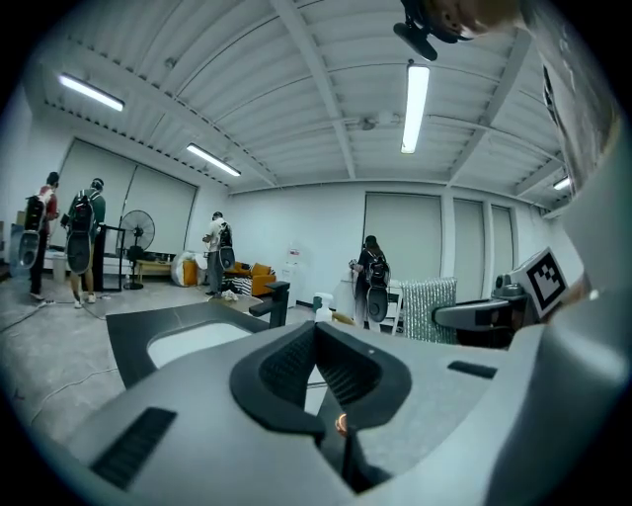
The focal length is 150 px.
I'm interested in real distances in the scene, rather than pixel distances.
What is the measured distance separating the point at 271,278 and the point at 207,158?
2.71 meters

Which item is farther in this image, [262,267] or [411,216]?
[262,267]

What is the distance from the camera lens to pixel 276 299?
456mm

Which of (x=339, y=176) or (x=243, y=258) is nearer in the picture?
(x=339, y=176)

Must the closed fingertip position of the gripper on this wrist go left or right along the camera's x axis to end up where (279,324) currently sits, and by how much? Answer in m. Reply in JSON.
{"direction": "left", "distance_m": 0.121}

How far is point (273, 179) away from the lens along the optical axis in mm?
3411

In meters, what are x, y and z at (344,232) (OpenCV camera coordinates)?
(0.608, -0.364, 3.014)

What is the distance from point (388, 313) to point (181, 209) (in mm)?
5145

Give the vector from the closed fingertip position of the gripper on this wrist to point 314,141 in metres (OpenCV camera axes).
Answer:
(-0.009, -1.879, 2.067)

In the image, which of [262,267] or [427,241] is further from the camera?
[262,267]

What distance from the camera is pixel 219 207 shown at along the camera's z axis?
4003 millimetres

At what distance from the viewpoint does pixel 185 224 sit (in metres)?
3.18

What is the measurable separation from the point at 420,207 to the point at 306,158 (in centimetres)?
253.3

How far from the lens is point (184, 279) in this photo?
2.67 m

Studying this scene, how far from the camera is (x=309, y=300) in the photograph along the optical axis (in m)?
3.03

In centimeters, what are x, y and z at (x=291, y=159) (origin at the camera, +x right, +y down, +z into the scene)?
(-46.5, -185.7, 275.1)

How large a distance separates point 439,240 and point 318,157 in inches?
114.72

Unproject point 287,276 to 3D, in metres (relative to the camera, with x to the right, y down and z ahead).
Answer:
(-0.537, 0.520, 2.932)

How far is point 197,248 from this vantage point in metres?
3.51

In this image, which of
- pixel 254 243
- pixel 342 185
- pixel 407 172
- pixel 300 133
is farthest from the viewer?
pixel 254 243

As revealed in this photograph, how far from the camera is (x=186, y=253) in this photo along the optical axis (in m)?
2.81

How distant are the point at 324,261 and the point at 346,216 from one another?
3.408ft

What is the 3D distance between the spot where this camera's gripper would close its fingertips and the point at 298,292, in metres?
3.17

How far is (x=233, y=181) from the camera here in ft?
12.39

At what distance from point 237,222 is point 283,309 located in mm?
4272

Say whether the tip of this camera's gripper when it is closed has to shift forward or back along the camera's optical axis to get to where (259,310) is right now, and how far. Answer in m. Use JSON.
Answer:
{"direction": "forward", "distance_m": 0.251}

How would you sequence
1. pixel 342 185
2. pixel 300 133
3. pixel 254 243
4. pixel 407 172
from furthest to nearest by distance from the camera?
pixel 254 243 → pixel 342 185 → pixel 407 172 → pixel 300 133
